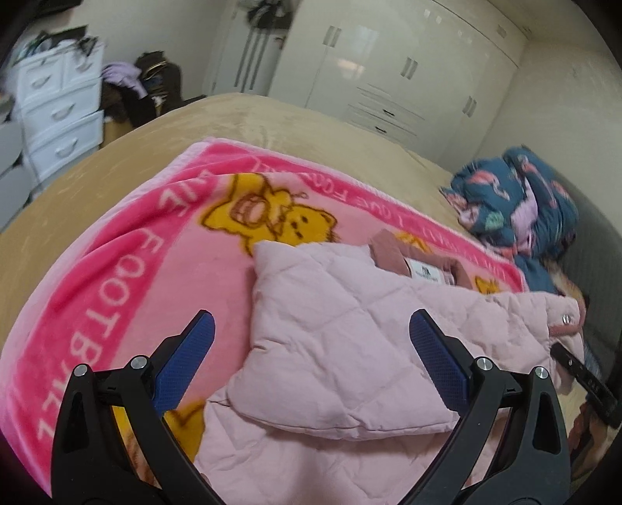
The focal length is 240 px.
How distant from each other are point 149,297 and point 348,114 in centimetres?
240.0

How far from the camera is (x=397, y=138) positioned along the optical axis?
2.220 m

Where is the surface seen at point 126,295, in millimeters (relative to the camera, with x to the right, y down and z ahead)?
(-205, 53, 204)

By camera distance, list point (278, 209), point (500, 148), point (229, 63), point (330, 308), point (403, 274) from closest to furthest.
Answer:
point (330, 308) < point (403, 274) < point (278, 209) < point (500, 148) < point (229, 63)

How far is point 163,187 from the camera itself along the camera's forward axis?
0.985ft

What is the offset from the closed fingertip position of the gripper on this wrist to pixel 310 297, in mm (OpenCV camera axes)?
(0, 12, 90)

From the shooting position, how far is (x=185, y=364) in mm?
77

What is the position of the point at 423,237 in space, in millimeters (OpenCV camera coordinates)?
(269, -24, 524)

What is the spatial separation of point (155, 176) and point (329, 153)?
56.8 centimetres

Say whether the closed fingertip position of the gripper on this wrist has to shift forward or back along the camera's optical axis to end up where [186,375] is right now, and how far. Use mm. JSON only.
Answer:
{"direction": "back", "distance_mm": 55}

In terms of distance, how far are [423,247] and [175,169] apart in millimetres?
541

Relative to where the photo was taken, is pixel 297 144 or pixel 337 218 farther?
pixel 297 144

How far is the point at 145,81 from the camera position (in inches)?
42.13

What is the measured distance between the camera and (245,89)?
96.08 inches

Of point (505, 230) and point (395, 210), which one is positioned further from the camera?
point (505, 230)

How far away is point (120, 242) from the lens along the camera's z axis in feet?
0.765

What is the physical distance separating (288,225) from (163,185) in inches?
8.34

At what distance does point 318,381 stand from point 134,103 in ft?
5.049

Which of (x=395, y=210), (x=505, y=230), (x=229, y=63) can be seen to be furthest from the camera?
(x=229, y=63)

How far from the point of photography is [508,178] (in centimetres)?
77.0

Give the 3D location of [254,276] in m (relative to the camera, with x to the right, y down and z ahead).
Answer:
(-0.070, 0.037, 0.292)

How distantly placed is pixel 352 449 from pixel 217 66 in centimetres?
340.6

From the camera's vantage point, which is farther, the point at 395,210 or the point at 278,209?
the point at 395,210

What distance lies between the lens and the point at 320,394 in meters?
0.161

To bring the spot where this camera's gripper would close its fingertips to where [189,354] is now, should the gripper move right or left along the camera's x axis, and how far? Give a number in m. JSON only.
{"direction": "left", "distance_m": 0.049}

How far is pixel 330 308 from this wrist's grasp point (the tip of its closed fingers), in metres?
0.092

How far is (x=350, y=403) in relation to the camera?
155 millimetres
